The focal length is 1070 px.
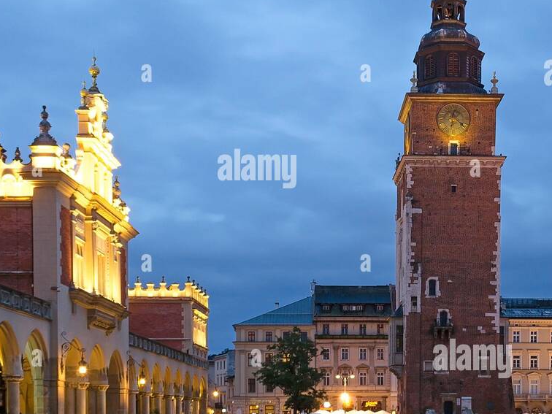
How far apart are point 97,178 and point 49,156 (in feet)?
29.3

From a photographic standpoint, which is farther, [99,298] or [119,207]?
[119,207]

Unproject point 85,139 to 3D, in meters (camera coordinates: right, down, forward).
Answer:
(-10.09, -3.59, 56.07)

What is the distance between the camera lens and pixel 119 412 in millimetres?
60172

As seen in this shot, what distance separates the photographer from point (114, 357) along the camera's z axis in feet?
196

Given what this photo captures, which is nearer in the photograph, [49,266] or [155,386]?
[49,266]

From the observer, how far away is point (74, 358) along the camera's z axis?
51266mm

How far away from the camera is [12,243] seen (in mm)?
48735

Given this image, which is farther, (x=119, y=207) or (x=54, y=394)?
(x=119, y=207)

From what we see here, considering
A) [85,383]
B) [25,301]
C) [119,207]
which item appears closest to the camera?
[25,301]

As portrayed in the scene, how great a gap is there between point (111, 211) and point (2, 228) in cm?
1081

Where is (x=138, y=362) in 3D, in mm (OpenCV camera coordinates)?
(-8630, 9747, 66640)

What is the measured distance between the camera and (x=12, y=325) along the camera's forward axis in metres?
41.4

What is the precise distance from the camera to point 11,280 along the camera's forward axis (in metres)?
48.6

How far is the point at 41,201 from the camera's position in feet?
160

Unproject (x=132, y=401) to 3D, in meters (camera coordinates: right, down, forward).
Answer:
(-8.53, 11.55, 63.21)

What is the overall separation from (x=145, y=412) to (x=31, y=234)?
2426 centimetres

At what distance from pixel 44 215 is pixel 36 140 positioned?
11.4 feet

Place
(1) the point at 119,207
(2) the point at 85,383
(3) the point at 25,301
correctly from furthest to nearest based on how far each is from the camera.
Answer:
1. (1) the point at 119,207
2. (2) the point at 85,383
3. (3) the point at 25,301

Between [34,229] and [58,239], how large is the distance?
47.0 inches

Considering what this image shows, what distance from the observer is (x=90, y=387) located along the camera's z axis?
56.6 meters

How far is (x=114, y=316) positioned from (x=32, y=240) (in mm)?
10102

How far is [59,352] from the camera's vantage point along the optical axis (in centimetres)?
4723
